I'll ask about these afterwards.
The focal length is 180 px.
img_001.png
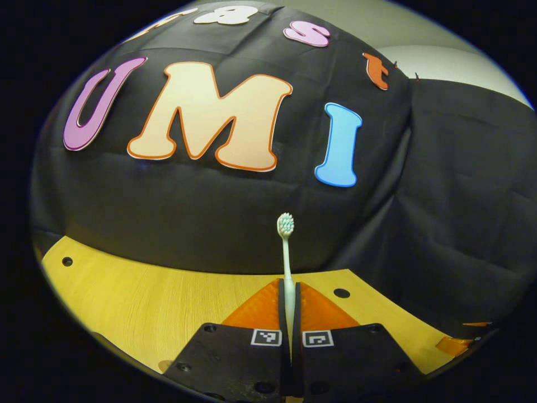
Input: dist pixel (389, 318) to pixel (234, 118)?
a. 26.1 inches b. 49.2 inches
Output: a
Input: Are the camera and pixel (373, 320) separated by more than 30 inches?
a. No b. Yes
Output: a
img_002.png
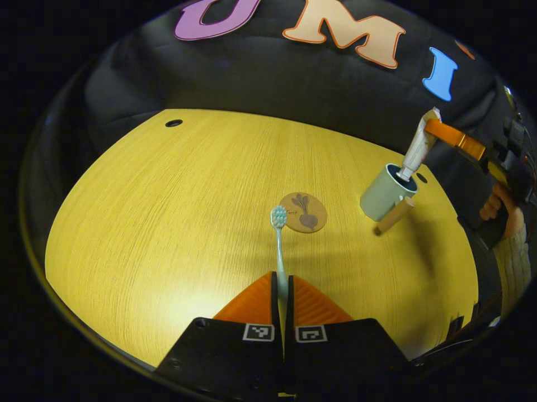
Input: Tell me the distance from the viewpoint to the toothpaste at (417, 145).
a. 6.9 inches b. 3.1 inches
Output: a
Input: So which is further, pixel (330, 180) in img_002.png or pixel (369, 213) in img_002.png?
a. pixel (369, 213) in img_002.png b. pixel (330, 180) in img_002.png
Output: b
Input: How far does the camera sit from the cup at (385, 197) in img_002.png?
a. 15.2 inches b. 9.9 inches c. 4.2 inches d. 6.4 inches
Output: b
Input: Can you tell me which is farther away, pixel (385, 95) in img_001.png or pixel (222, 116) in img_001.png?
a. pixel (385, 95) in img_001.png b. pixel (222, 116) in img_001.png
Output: a
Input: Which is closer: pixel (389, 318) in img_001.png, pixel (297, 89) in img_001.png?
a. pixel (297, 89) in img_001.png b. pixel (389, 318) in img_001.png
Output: b
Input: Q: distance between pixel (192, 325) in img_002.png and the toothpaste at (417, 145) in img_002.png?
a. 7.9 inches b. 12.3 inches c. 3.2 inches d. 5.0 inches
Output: b
